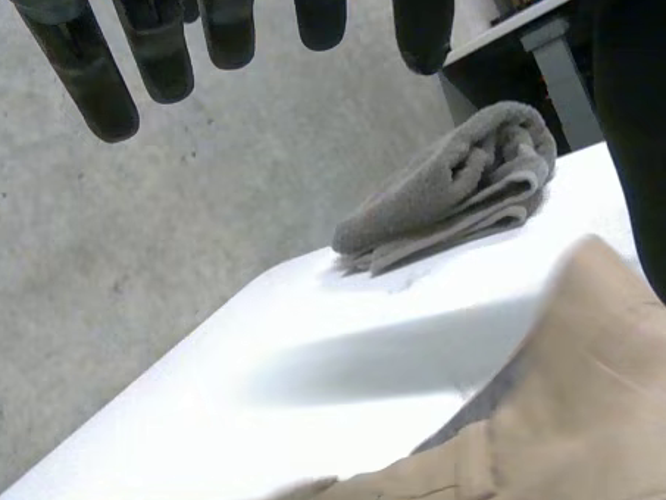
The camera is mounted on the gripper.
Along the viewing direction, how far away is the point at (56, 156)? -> Around 71.2 centimetres.
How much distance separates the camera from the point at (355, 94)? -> 127.3 centimetres.
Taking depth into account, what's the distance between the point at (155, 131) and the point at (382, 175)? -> About 57.0 centimetres.
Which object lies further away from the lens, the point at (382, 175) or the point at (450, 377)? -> The more distant is the point at (382, 175).
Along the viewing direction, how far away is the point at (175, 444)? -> 44.1 centimetres, roughly.
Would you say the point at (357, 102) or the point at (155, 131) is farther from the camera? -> The more distant is the point at (357, 102).
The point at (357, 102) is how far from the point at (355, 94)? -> The distance is about 1.7 centimetres.
